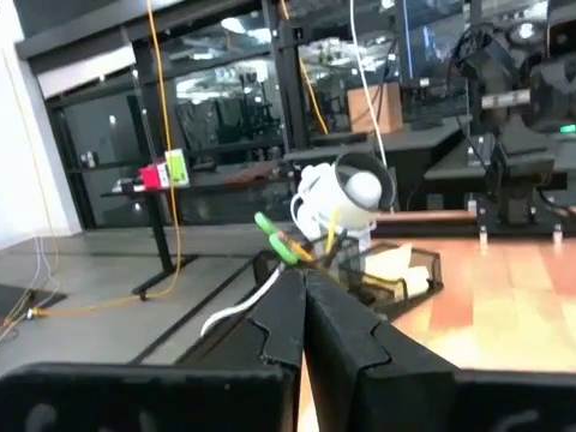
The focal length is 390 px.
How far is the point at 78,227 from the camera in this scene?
15.906 feet

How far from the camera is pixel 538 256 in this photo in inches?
24.03

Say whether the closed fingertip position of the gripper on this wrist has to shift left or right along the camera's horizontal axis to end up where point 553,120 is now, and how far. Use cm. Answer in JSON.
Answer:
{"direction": "right", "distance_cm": 27.2}

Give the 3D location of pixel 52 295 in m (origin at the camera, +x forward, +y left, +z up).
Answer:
(2.936, 1.858, -0.629)

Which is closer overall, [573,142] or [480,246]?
[480,246]

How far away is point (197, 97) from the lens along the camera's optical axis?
3.825 meters

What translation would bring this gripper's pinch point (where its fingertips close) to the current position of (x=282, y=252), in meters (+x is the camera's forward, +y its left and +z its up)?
(0.315, 0.010, -0.020)

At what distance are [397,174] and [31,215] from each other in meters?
4.645

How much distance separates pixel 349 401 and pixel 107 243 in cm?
459.3

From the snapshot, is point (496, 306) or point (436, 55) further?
point (436, 55)

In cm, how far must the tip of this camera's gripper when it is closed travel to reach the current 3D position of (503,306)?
47.3

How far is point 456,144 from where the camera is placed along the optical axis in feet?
3.992

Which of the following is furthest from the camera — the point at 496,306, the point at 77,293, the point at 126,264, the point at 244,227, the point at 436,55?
the point at 244,227

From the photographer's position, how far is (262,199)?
12.113ft

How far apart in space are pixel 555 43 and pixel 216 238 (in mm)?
3469

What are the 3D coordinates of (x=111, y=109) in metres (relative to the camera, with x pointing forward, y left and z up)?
(4.258, 1.992, 1.193)

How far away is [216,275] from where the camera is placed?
285.7 centimetres

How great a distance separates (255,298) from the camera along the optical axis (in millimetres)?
565

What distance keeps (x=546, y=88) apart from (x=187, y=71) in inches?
150.88

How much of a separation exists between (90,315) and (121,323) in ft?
1.112

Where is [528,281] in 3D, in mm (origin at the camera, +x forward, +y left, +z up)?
(542, -326, -89)

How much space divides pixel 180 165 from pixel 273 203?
1.405 meters

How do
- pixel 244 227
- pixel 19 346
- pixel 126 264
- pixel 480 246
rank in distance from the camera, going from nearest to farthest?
1. pixel 480 246
2. pixel 19 346
3. pixel 126 264
4. pixel 244 227

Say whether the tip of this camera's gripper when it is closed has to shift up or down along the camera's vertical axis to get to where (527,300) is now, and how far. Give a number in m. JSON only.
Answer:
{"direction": "down", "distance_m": 0.085}

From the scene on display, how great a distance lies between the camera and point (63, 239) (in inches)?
181.76

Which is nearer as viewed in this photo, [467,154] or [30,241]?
[467,154]

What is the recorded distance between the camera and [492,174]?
2.250 feet
